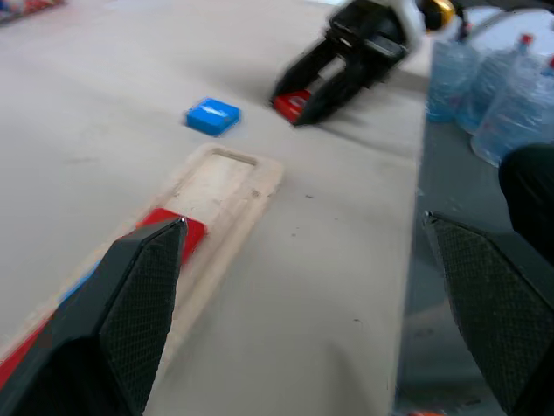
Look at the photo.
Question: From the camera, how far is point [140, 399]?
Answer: Approx. 2.7in.

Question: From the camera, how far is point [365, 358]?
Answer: Approx. 5.5in.

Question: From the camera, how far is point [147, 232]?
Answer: Approx. 3.3in.

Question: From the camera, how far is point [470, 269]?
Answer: Approx. 3.2in.

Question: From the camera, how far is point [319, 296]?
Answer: Approx. 6.2in.

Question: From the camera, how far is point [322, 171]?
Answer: Approx. 8.9in.

